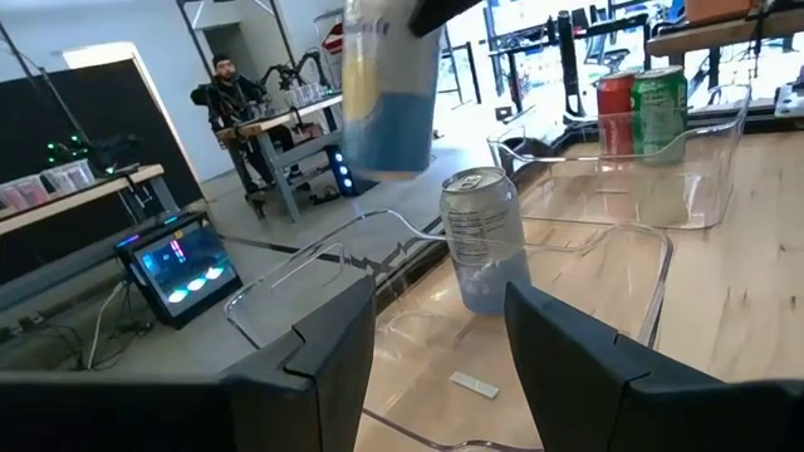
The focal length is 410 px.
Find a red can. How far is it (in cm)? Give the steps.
Location: (616, 86)
Opposite edges: (613, 153), (617, 73)
Apparent span = √((617 − 613)² + (153 − 73)²) = 80 px
Real span ≈ 11.6 cm
Distance = focal length × real span ÷ apparent span = 410 × 11.6 ÷ 80 = 59.5 cm
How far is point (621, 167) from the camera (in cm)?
57.2
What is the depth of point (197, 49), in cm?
455.2
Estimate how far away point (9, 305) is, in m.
2.765
